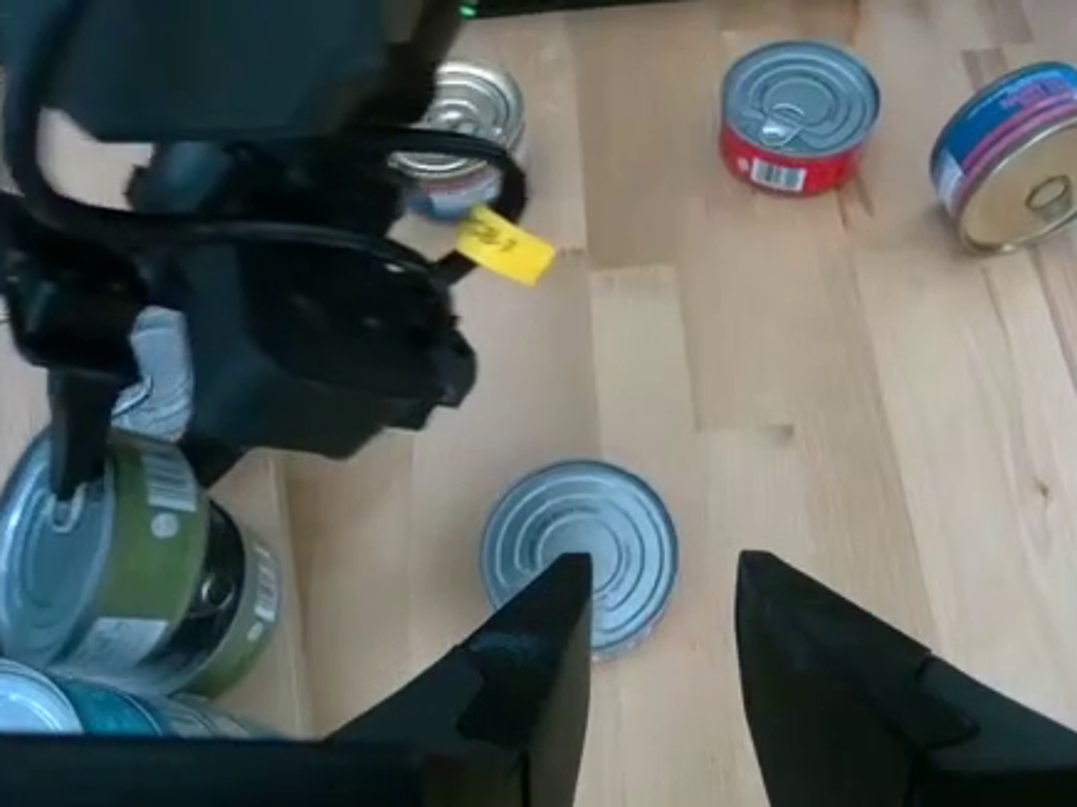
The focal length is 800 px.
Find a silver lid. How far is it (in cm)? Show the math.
Pixel: (581, 507)
Opposite edges: (496, 508), (670, 591)
Span in the image = √((670 − 496)² + (591 − 508)²) = 193 px
Actual span ≈ 8.2 cm
Distance = focal length × actual span ÷ span in the image = 800 × 8.2 ÷ 193 = 34.0 cm
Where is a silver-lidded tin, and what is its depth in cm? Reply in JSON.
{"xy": [477, 102], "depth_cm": 42.7}
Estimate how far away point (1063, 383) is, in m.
0.394
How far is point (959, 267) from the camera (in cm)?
42.3
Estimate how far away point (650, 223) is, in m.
0.443
